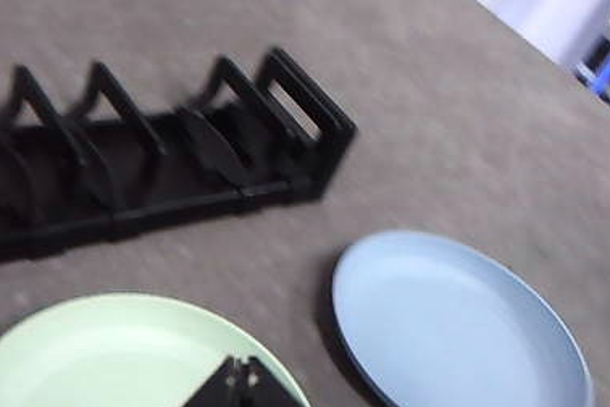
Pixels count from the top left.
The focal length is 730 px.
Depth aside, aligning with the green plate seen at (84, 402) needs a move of 8.8 centimetres left and 16.1 centimetres down.
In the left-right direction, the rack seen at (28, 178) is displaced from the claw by 14.2 centimetres left.
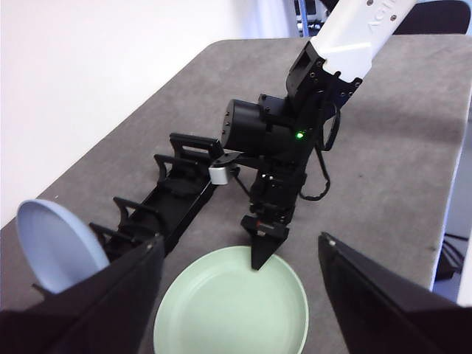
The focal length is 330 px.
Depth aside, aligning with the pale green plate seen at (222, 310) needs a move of 2.6 centimetres left and 25.4 centimetres down.
